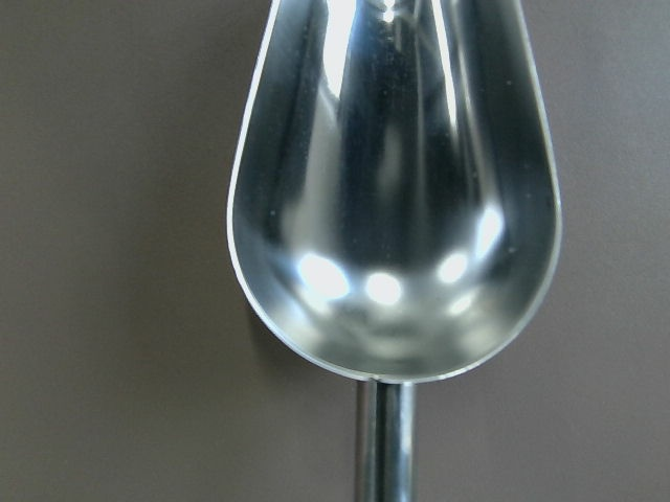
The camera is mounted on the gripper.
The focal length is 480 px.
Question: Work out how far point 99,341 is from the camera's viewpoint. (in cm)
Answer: 19.4

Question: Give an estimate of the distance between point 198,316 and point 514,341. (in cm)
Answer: 12.5

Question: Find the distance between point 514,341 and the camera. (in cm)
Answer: 18.9

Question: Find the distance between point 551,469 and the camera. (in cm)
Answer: 19.3

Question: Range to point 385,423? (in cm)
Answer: 17.1

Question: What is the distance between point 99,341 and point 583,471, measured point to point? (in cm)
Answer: 20.0

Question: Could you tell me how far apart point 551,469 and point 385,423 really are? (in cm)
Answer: 7.7

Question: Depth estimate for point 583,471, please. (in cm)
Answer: 19.3

